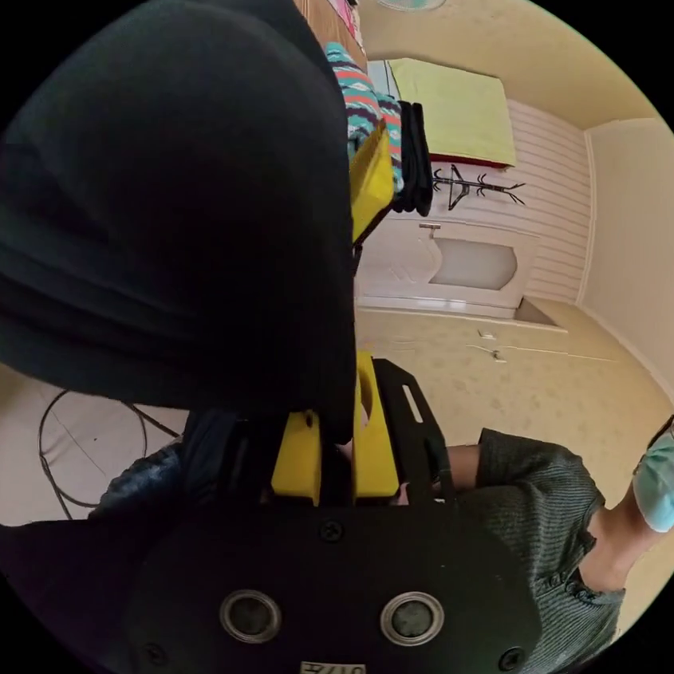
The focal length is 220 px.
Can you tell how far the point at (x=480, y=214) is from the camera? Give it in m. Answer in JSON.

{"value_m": 1.95}

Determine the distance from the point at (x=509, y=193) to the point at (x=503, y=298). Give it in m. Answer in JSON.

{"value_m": 1.27}

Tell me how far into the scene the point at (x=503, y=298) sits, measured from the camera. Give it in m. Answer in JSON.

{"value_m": 2.32}

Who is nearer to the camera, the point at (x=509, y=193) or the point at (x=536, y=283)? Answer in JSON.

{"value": "point at (x=509, y=193)"}

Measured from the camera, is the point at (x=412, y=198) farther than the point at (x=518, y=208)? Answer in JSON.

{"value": false}

